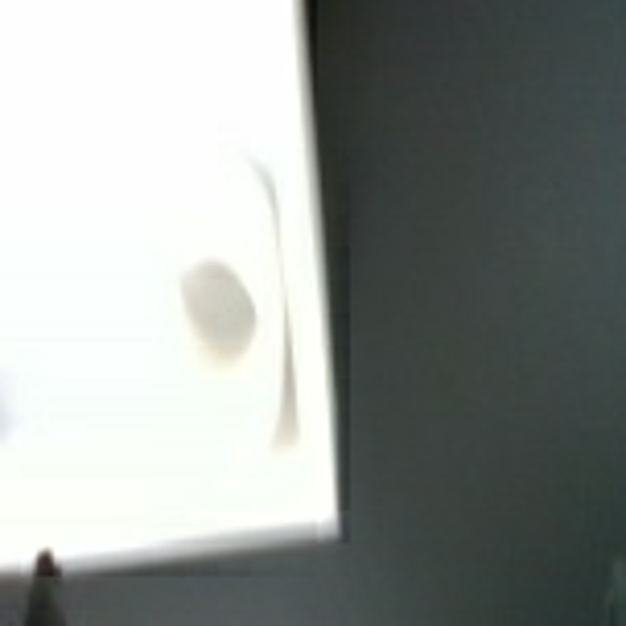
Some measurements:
Tell me the distance from the viewpoint to pixel (372, 368).
A) 0.175 m
B) 0.614 m
C) 0.327 m
A) 0.175 m

Camera-to-pixel (570, 84) range?
A) 0.157 m
B) 0.100 m
A) 0.157 m

Estimate how far from the lens pixel (224, 562) is.
A) 0.406 m
B) 0.189 m
C) 0.088 m
B) 0.189 m

For the log: distance between pixel (372, 368) and pixel (224, 562)?
A) 0.055 m
B) 0.137 m
C) 0.087 m
D) 0.035 m
A) 0.055 m

